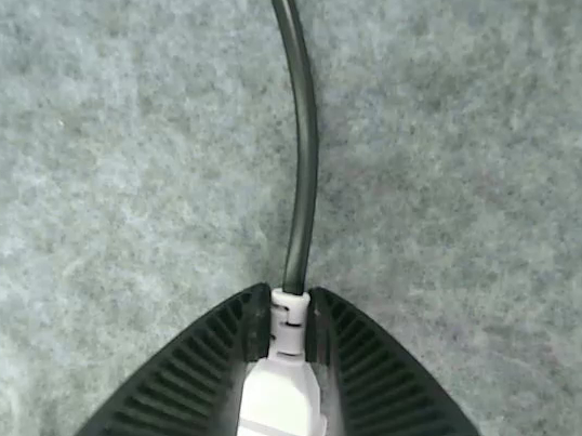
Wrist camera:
distance from camera to the surface at (37, 250): 12.8 cm
the surface at (73, 156) depth value: 12.3 cm
depth offset the surface at (67, 434) relative to the surface at (554, 158): 2.3 cm
the surface at (7, 176) depth estimate: 12.5 cm
range the surface at (67, 434) to the surface at (420, 224): 11.0 cm
